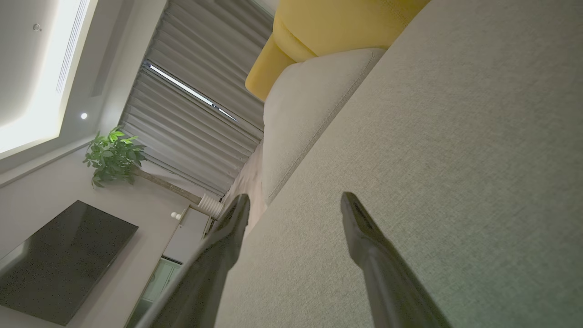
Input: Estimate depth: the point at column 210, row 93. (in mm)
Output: 3503 mm
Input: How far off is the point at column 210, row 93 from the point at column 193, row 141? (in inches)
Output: 34.4 in
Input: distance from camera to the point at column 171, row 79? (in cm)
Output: 335.8 cm
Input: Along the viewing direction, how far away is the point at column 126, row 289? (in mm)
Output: 2173 mm
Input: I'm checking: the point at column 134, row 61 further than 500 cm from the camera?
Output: No
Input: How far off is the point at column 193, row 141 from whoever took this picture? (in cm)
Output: 381.5 cm
